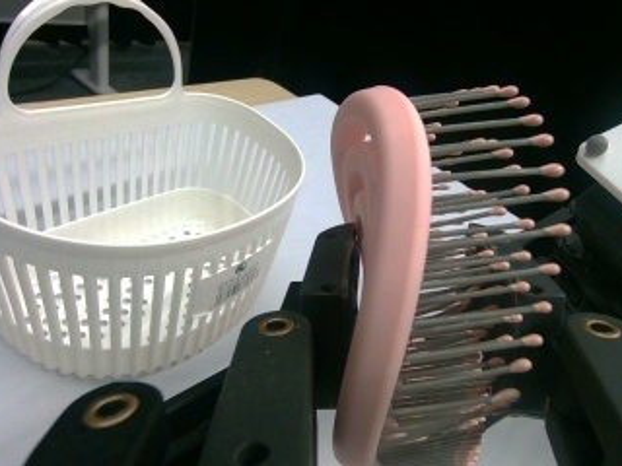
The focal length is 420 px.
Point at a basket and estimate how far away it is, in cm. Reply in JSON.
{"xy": [109, 292], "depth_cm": 16.9}
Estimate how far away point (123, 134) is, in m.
0.234
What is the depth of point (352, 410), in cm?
6.6
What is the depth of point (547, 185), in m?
1.149
